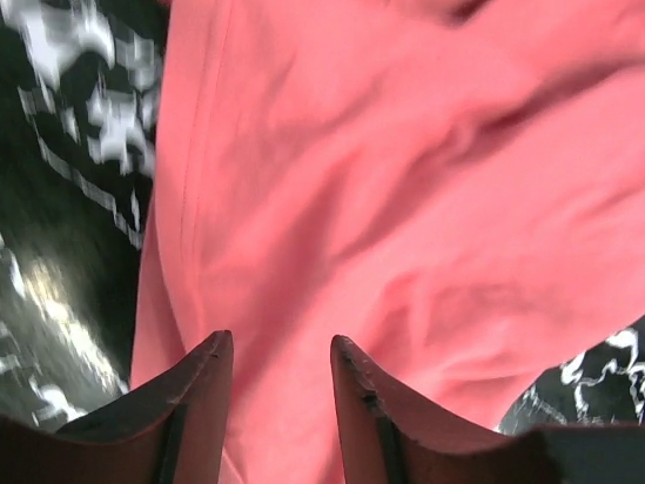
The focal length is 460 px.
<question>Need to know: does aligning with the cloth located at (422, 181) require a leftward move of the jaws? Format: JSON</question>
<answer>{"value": false}</answer>
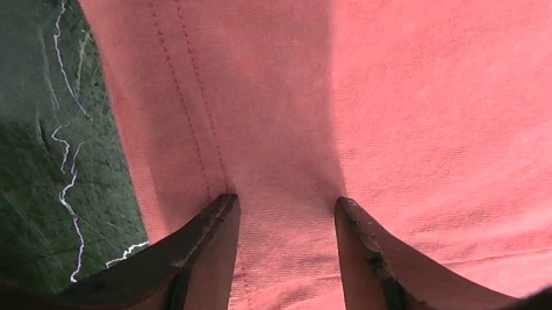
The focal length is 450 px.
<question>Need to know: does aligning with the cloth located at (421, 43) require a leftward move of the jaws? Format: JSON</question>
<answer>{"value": false}</answer>
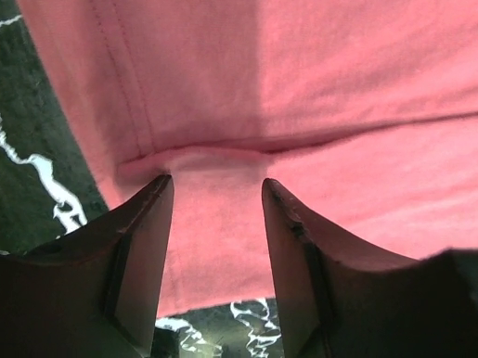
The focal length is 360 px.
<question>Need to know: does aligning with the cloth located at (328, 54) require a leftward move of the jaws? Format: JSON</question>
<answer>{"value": false}</answer>
